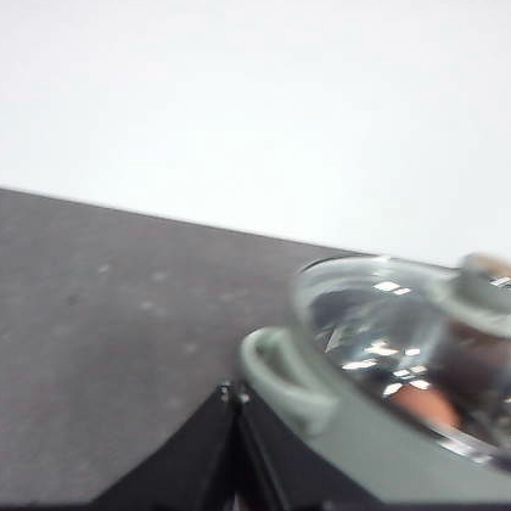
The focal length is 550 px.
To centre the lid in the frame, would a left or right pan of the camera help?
right
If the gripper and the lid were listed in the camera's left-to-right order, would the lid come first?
no
